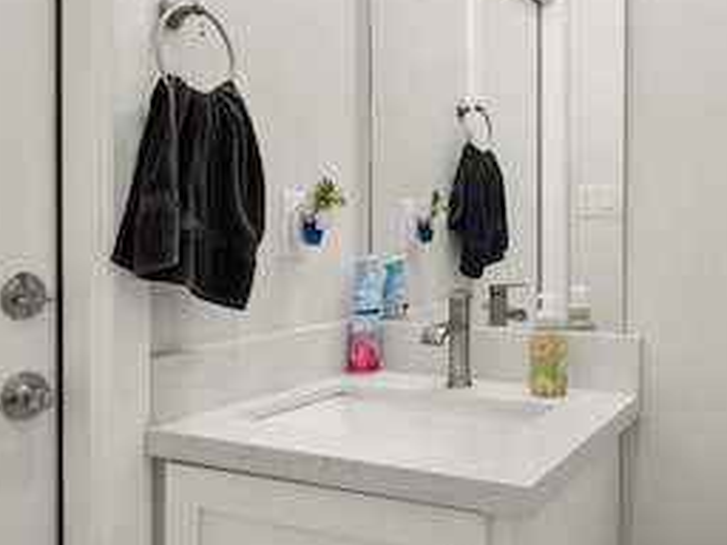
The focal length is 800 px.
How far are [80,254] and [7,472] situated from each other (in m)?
0.32

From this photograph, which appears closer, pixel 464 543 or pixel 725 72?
pixel 464 543

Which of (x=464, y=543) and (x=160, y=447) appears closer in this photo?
(x=464, y=543)

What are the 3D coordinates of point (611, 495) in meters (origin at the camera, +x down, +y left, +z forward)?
(0.40, -0.45, 1.42)

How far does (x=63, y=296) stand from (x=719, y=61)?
1152 millimetres

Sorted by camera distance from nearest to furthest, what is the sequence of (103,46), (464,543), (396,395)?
(464,543) → (103,46) → (396,395)

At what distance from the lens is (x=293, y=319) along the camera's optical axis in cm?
159

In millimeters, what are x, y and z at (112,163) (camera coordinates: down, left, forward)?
(-169, 365, 1247)

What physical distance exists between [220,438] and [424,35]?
0.93 metres

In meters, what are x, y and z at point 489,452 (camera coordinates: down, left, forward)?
(0.24, -0.18, 1.11)

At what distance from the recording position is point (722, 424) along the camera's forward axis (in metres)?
1.36

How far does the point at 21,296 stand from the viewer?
4.05 feet

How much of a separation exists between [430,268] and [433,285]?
4 centimetres

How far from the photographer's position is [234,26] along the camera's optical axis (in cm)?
143

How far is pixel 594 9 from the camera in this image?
4.67 ft

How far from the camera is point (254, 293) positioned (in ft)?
4.97

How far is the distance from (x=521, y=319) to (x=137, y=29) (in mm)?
873

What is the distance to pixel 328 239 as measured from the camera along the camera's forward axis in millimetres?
1664

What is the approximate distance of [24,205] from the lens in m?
1.24

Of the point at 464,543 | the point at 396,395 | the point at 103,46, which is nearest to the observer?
the point at 464,543

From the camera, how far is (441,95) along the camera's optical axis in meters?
1.66

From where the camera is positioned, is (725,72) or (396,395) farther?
(396,395)

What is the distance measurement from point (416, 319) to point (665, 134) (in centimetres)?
66
